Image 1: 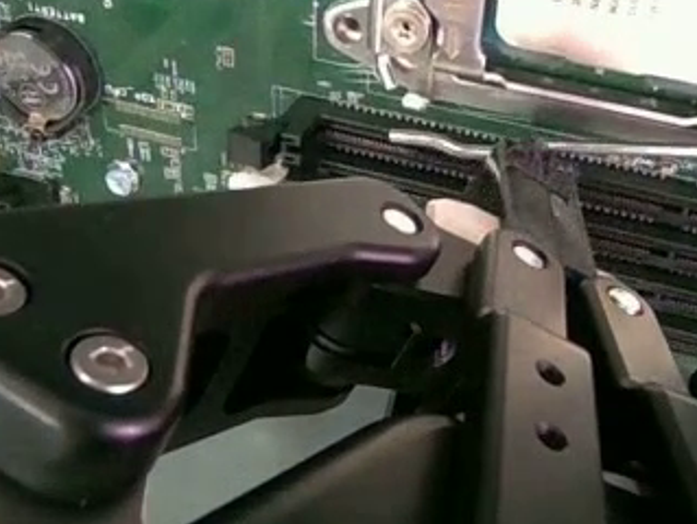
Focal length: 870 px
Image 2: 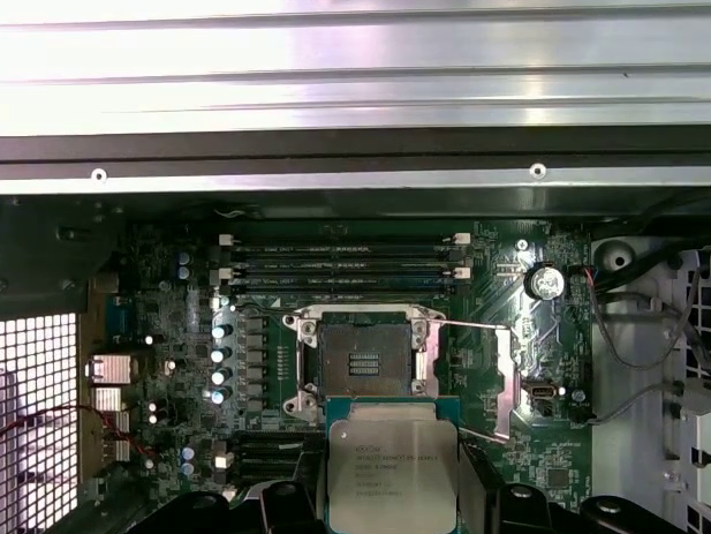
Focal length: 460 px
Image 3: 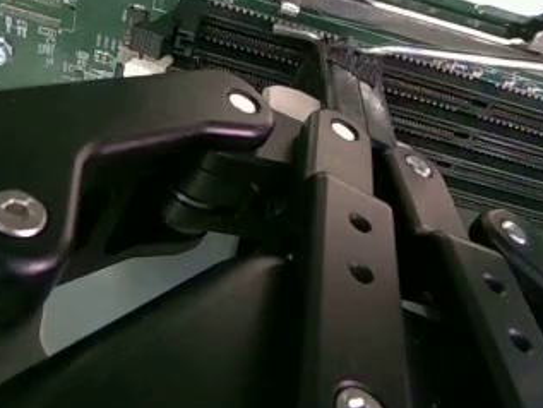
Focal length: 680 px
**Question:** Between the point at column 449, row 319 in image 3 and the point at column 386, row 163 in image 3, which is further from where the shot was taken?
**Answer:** The point at column 386, row 163 in image 3

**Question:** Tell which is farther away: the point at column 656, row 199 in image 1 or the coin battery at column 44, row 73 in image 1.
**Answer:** The coin battery at column 44, row 73 in image 1

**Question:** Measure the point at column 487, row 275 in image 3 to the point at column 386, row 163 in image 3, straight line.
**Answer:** 32 mm

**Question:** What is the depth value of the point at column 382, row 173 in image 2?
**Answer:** 140 mm

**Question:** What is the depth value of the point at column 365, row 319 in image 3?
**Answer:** 79 mm

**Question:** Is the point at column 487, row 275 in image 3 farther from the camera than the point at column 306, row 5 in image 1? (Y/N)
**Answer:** N

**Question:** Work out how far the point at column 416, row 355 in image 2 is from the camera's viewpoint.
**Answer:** 281 mm

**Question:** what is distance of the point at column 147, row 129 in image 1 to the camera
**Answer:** 190 mm

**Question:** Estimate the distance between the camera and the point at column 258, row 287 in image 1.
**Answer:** 98 mm

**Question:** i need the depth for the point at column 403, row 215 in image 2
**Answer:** 279 mm

